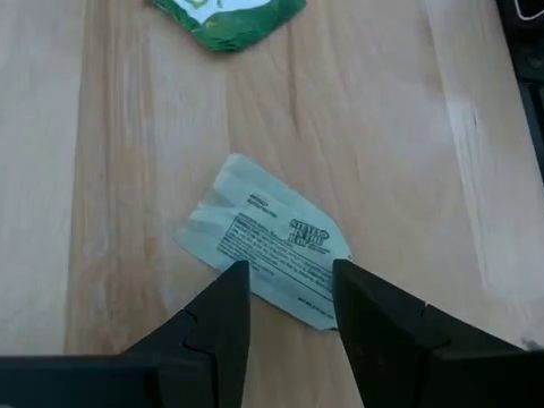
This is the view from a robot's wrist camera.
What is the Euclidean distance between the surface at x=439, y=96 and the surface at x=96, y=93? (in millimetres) 130 millimetres.
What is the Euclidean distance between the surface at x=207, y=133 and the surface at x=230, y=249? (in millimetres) 39 millimetres.
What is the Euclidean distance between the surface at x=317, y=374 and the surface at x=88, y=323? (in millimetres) 66 millimetres.
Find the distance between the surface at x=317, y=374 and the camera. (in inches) 4.2 inches.
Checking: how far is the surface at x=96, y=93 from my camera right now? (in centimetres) 11.0 centimetres.
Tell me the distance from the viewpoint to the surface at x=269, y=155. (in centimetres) 12.2 centimetres.
